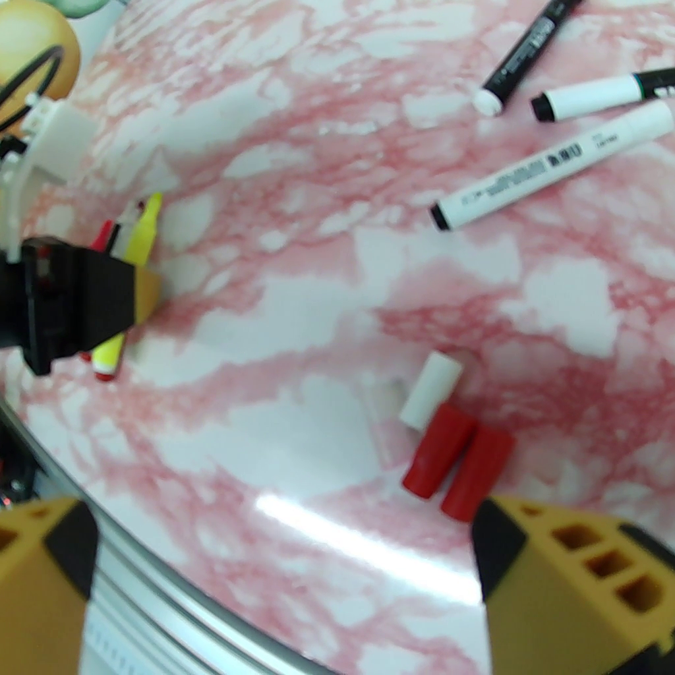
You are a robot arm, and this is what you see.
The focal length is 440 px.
From the camera's view, to catch the black cap at (540,104) before it topples sideways into the white cap at (438,378), put the support on its right or left side?
Left
If a divider is placed between the black cap at (540,104) and the white cap at (438,378), on which side of it in the image does the white cap at (438,378) end up, right or left?
Left
